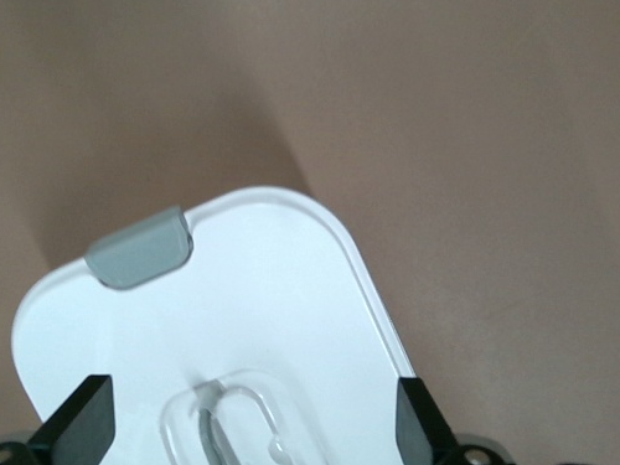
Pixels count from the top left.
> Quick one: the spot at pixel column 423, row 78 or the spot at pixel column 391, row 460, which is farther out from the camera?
spot at pixel column 423, row 78
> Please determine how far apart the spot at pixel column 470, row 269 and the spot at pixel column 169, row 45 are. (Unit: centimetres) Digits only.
33.6
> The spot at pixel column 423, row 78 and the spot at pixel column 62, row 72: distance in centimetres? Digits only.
32.0
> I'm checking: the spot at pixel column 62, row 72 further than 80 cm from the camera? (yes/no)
No
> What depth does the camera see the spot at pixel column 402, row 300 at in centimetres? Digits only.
45.2
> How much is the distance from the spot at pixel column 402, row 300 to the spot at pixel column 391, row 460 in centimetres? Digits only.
16.4
